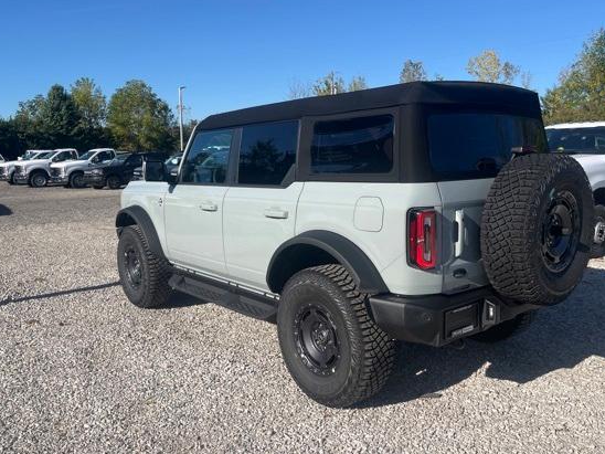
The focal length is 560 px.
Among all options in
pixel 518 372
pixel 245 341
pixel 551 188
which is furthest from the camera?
pixel 245 341

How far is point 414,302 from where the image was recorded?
125 inches

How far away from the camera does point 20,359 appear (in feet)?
15.2

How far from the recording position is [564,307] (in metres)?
5.61

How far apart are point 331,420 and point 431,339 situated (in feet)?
2.77

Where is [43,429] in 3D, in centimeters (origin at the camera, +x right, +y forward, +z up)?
(-158, 348, -123)

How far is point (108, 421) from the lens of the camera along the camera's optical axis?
11.7ft

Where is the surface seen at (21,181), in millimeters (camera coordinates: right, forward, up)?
(-13279, 27120, 2137)

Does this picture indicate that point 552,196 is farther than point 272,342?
No

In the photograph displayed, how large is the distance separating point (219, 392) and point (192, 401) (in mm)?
202

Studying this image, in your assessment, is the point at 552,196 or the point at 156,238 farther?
the point at 156,238

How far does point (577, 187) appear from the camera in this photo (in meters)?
3.47

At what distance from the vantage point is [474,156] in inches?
140

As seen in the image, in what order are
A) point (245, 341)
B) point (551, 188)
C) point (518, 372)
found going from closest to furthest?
1. point (551, 188)
2. point (518, 372)
3. point (245, 341)

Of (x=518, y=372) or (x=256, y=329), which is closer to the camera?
(x=518, y=372)

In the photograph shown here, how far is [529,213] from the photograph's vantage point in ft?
10.2

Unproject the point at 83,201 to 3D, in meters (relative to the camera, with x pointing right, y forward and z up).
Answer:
(-7.31, 19.08, 0.85)

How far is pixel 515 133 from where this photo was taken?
12.8 ft

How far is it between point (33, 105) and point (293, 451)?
65598 millimetres

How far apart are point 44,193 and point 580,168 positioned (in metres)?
22.7

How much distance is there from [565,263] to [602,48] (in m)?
37.8

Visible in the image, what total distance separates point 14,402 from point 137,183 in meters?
2.81

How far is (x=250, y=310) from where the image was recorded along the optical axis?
436 centimetres
